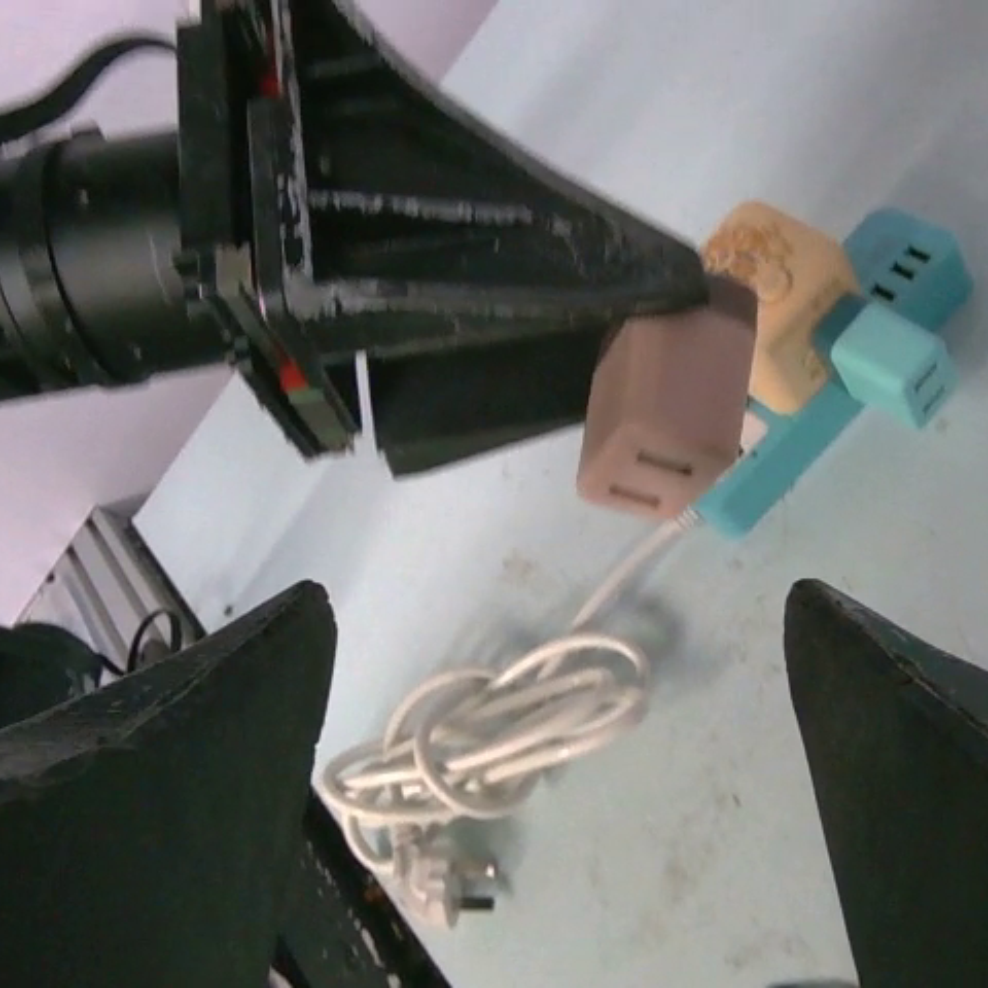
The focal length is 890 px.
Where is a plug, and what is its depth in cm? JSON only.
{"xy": [779, 256], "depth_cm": 33.5}
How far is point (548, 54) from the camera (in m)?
0.67
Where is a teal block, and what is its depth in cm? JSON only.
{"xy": [894, 365], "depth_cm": 31.4}
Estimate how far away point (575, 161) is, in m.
0.59
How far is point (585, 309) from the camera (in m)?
0.18
